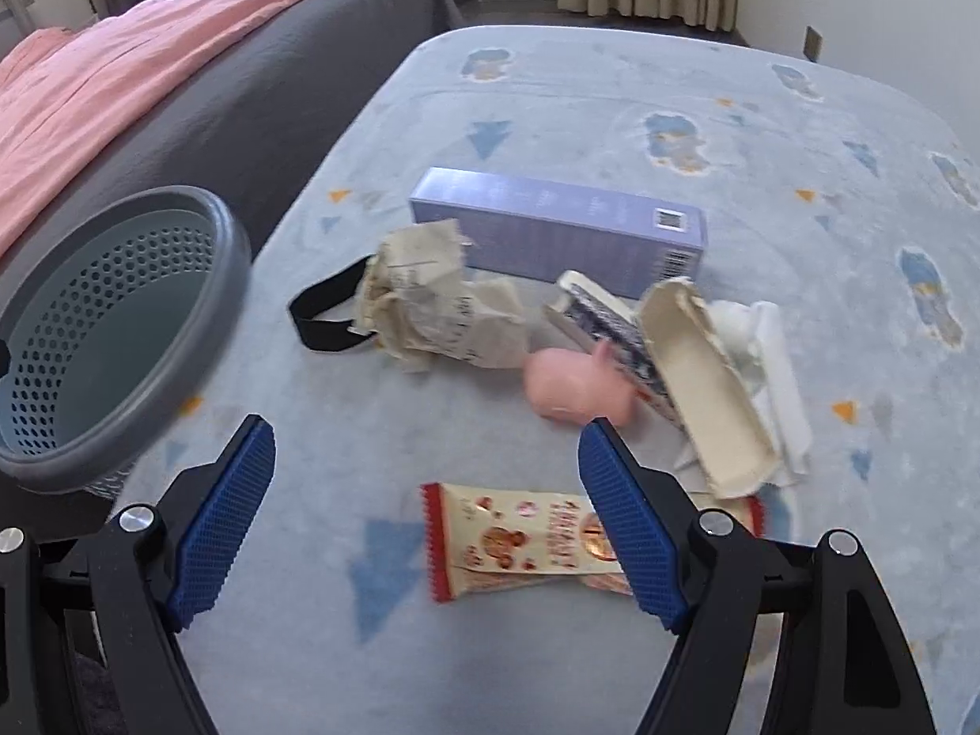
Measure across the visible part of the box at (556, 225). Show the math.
Actual span ≈ 5.1 cm
Opposite edges: (546, 281), (565, 184)
Apparent span = √((565 − 546)² + (281 − 184)²) = 99 px
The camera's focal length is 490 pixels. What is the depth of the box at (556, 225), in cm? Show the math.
Distance from the camera = focal length × actual span ÷ apparent span = 490 × 5.1 ÷ 99 = 25.2 cm
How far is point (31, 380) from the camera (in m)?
0.318
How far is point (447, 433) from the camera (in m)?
0.209
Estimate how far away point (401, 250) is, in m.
0.180
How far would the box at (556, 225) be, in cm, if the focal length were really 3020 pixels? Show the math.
Distance from the camera = focal length × actual span ÷ apparent span = 3020 × 5.1 ÷ 99 = 155.6 cm
